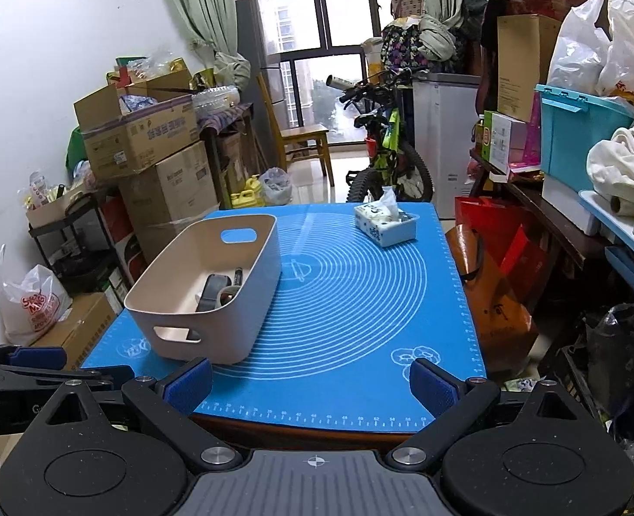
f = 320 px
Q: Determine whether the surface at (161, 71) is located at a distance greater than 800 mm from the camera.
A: Yes.
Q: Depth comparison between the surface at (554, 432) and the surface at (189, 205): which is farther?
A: The surface at (189, 205).
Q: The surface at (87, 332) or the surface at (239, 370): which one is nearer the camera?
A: The surface at (239, 370).
